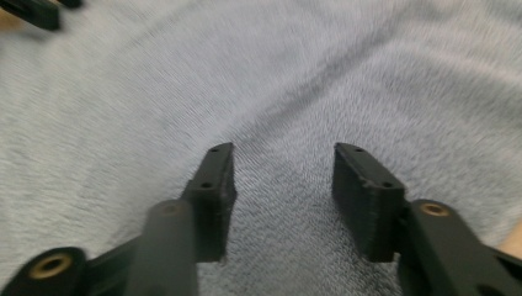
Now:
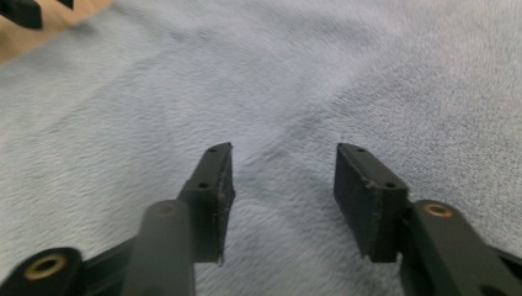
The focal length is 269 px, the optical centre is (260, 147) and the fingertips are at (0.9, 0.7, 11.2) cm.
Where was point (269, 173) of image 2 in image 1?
[269, 172]
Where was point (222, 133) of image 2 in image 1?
[217, 132]
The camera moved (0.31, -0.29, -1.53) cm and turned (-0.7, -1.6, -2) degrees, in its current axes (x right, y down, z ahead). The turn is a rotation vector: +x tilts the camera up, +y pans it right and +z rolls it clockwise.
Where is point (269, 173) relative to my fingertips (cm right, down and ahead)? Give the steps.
In image 1: (269, 172)
Lens distortion: small
Corrected for the turn = (269, 172) rotated by (0.7, 1.6, 2) degrees = (276, 169)
Parallax in x = 276 - 269 = 7 px, too small to triangulate
Depth by eye ≈ 14.4 cm
Right of the camera = (x - centre x) · depth / focal length = (269 - 260) · 14.4 / 269 = 0.5 cm
Down from the camera = (y - centre y) · depth / focal length = (173 - 147) · 14.4 / 269 = 1.4 cm
Offset = (right, down, depth) - fingertips = (0.5, 1.4, 14.4) - (0.9, 0.7, 11.2) = (-0.4, 0.7, 3.2) cm
Between the fingers? no
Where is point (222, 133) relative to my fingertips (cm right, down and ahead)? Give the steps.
In image 1: (217, 132)
Lens distortion: small
Corrected for the turn = (217, 132) rotated by (0.7, 1.6, 2) degrees = (225, 127)
Parallax in y = 127 - 133 = -6 px, too small to triangulate
Depth by eye ≈ 16.3 cm
Right of the camera = (x - centre x) · depth / focal length = (222 - 260) · 16.3 / 269 = -2.3 cm
Down from the camera = (y - centre y) · depth / focal length = (133 - 147) · 16.3 / 269 = -0.8 cm
Offset = (right, down, depth) - fingertips = (-2.3, -0.8, 16.3) - (0.9, 0.7, 11.2) = (-3.2, -1.5, 5.1) cm
Between the fingers? no
